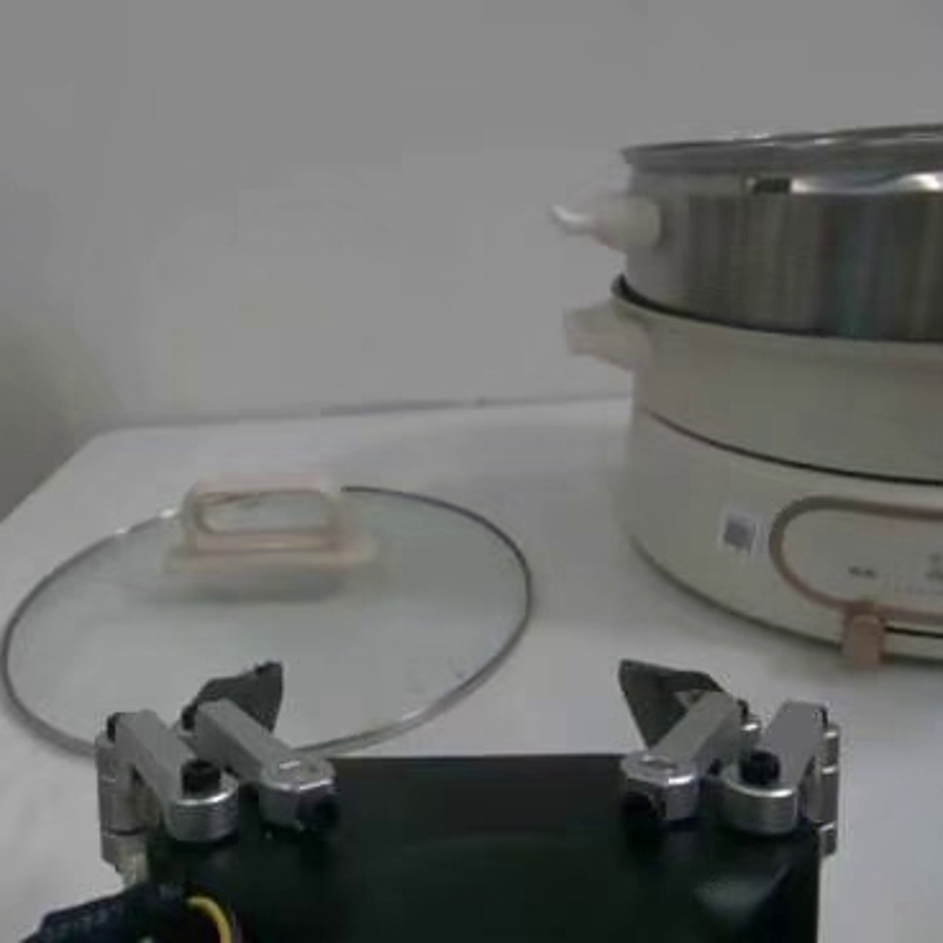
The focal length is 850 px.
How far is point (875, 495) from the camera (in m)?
0.340
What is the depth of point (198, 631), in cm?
44.0
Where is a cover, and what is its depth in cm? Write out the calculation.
Position in the image: (265, 613)
Opposite edges: (11, 620), (526, 620)
Apparent size = 526 - 11 = 515 px
Actual size ~ 28.1 cm
Depth = focal length * actual size / apparent size = 850 * 28.1 / 515 = 46.4 cm
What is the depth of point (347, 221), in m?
0.727
